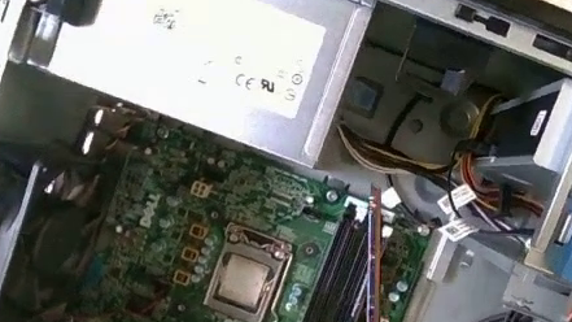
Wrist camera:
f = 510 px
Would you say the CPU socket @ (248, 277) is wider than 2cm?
Yes

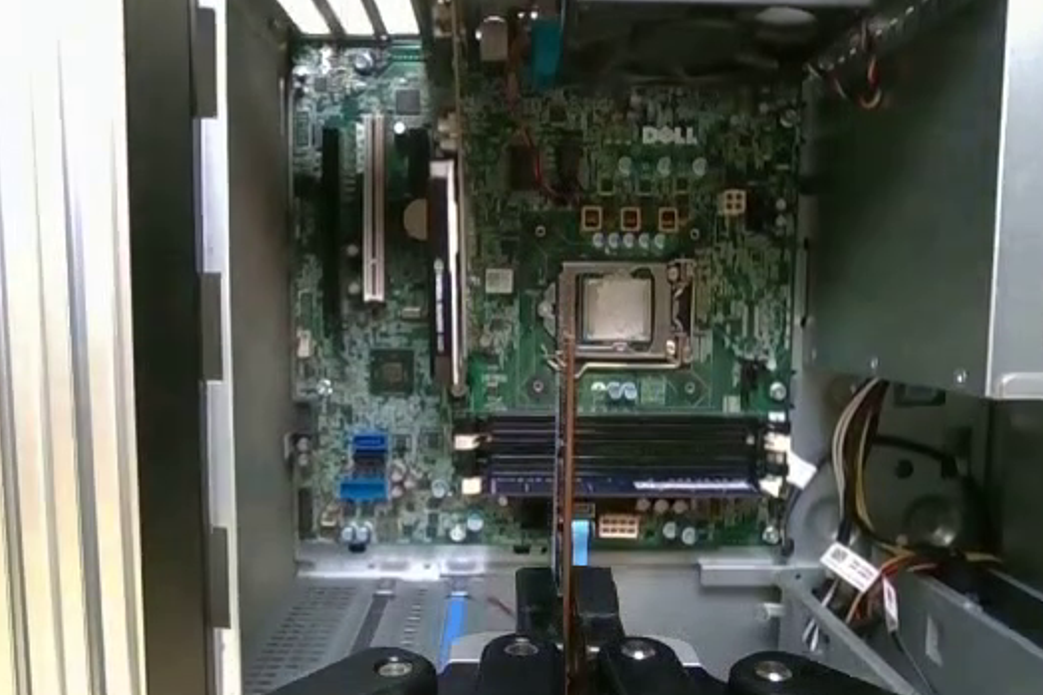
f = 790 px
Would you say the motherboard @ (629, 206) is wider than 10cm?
Yes

